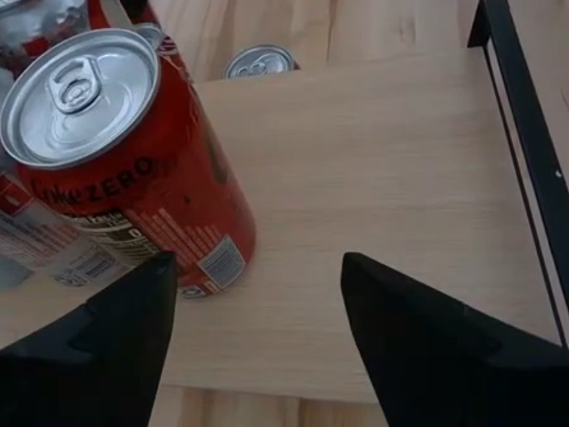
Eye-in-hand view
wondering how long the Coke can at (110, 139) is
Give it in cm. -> 12.2
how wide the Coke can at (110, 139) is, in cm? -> 5.3
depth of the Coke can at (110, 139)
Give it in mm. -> 110
